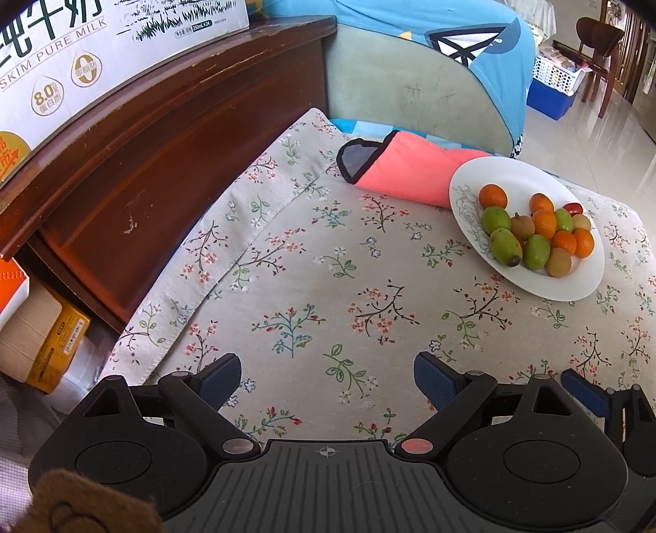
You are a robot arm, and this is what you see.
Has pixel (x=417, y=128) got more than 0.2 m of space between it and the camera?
yes

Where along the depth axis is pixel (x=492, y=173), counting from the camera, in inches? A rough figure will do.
About 12 in from the camera.

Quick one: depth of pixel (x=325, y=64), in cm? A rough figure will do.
40 cm, roughly.

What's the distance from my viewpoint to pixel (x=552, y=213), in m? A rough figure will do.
Pixel (x=552, y=213) sits about 0.25 m away.

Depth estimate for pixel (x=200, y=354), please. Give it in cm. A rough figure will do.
It's roughly 23 cm from the lens.

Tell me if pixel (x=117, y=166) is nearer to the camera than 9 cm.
no

